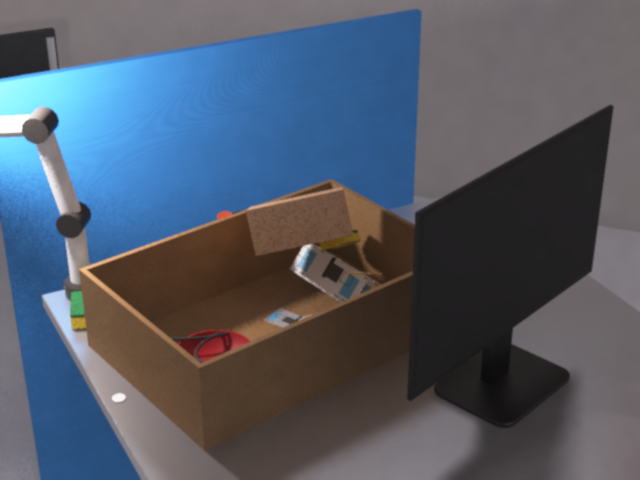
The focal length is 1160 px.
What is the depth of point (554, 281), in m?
2.111
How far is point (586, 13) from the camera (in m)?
4.236
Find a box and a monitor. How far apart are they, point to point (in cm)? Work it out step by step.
Box: pixel (299, 221), depth: about 215.6 cm
Monitor: pixel (503, 272), depth: about 195.2 cm
Gap in the image plane: about 36.0 cm
Depth gap = 215.6 - 195.2 = 20.4 cm
Straight-line distance = sqrt(gap in the image plane^2 + depth gap^2) = sqrt(36.0^2 + 20.4^2) = 41.4 cm
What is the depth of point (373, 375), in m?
2.128
